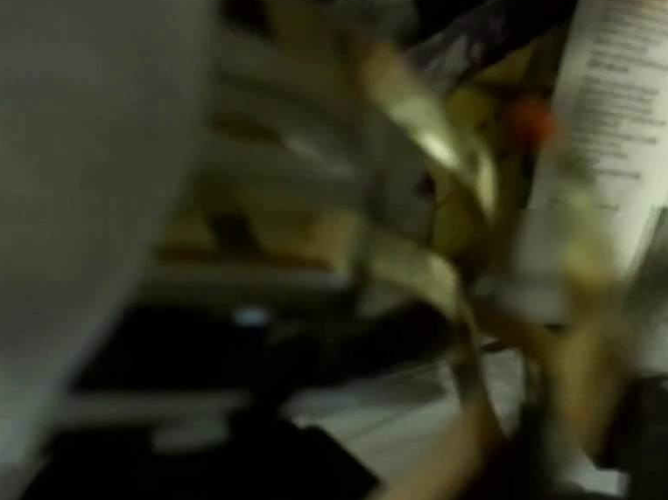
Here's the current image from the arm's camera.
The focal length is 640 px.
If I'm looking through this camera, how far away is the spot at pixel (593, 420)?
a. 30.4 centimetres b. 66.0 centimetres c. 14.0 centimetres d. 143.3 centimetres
c

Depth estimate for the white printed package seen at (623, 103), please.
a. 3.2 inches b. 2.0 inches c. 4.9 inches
c

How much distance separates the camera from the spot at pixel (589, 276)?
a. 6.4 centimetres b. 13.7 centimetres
b

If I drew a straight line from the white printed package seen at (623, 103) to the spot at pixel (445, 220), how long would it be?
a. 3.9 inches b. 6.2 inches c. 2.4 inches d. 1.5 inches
d

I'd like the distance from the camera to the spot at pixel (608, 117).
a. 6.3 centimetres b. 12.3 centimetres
b

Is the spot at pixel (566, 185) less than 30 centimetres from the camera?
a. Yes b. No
a

